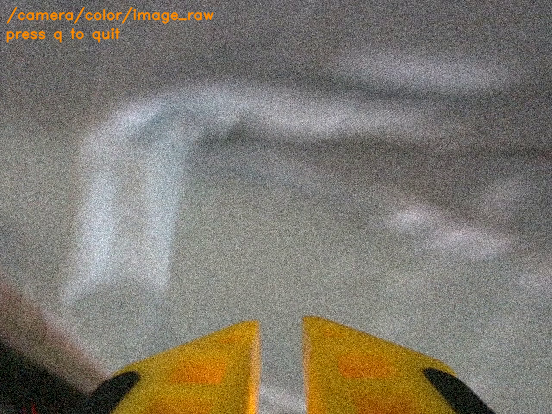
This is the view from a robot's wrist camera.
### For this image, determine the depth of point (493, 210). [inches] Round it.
Around 7in.

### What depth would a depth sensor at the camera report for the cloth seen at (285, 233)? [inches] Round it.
Around 9in.

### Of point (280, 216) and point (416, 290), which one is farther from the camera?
Point (280, 216).

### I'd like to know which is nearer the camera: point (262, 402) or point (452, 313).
Point (452, 313).

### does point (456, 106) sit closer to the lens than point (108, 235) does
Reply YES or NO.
YES.

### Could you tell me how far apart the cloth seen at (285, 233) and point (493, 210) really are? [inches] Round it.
Around 5in.

